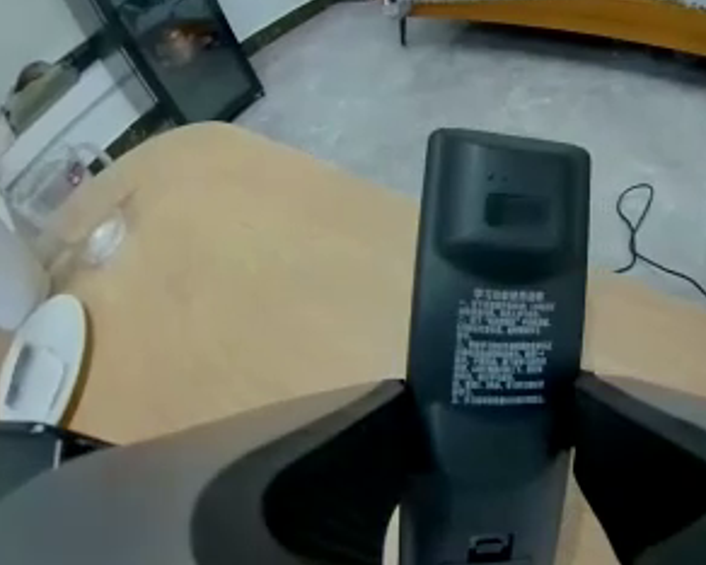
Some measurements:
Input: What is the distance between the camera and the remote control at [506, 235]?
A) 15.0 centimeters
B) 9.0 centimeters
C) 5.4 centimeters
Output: B
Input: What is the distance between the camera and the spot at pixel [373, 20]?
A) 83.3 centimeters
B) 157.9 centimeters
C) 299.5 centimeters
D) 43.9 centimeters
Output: B
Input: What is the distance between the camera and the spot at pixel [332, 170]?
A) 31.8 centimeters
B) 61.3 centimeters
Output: A
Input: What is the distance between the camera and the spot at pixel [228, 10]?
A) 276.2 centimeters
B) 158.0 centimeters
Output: B
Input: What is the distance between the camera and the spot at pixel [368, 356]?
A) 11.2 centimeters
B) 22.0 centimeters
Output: B
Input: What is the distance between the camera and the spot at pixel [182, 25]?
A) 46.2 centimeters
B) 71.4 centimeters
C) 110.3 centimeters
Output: C
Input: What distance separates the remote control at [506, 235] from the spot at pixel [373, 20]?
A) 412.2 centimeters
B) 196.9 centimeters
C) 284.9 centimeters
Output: B
